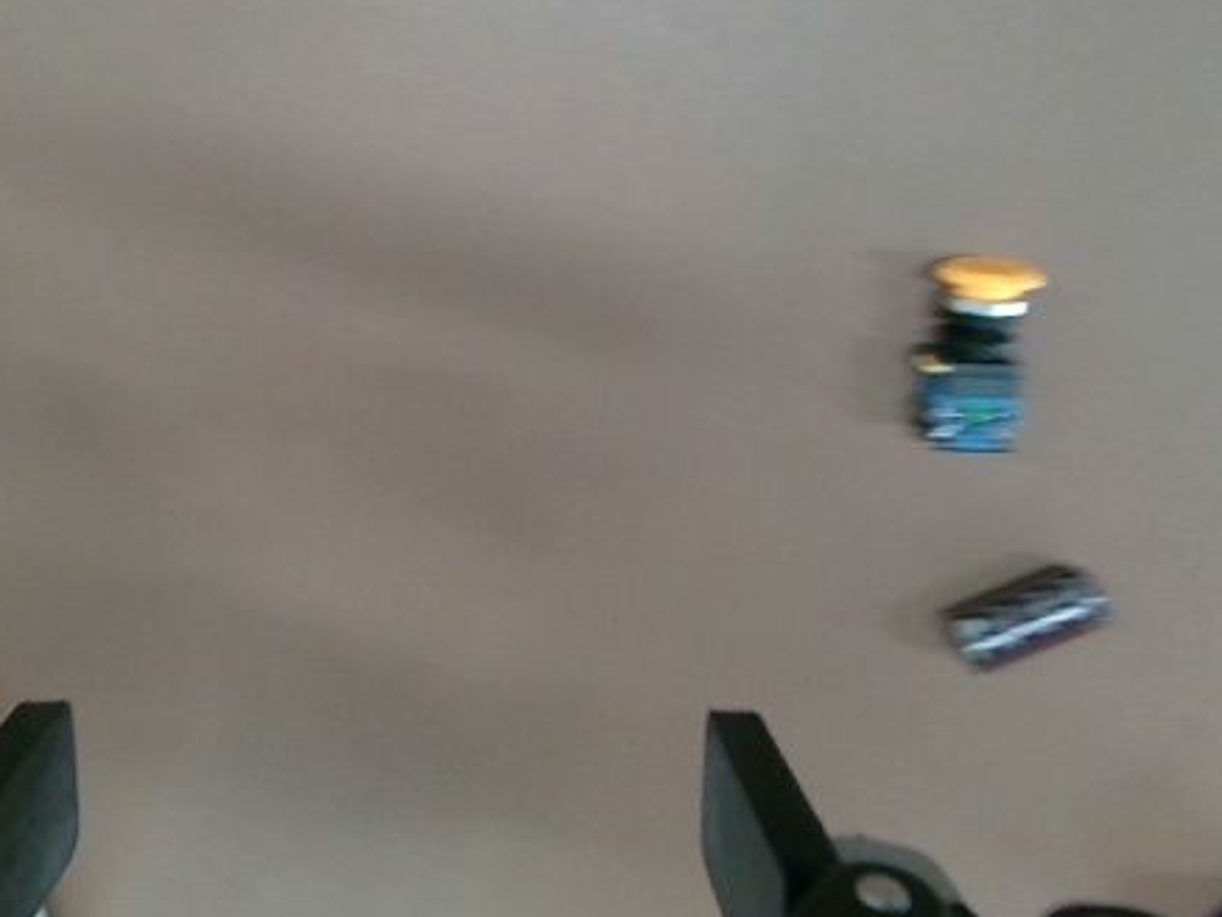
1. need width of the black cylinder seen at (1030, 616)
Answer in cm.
3.2cm
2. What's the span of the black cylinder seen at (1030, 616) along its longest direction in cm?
7.1cm
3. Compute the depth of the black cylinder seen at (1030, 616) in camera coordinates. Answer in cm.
48.5cm
